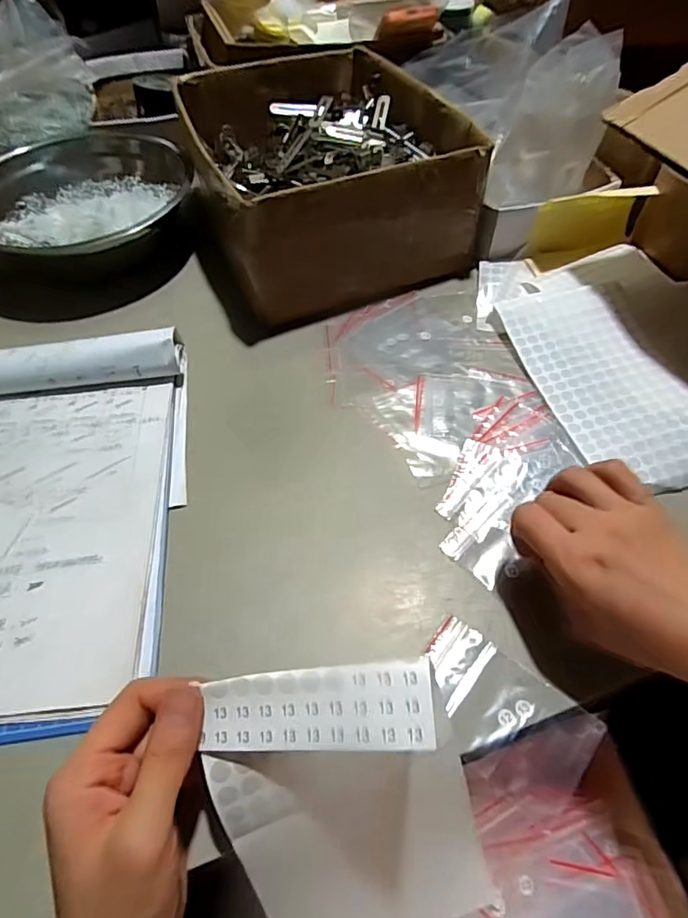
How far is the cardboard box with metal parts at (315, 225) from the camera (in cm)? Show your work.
Opposite edges: (185, 144), (492, 144)
Real span ≈ 34.5 cm
Span in the image = 492 − 185 = 307 px
Focal length ≈ 510 px
Depth = focal length × real span / span in the image = 510 × 34.5 / 307 = 57.3 cm
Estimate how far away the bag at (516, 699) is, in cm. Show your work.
Opposite edges: (444, 621), (603, 734)
Real span ≈ 11.9 cm
Span in the image = √((603 − 444)² + (734 − 621)²) = 195 px
Depth = focal length × real span / span in the image = 510 × 11.9 / 195 = 31.1 cm
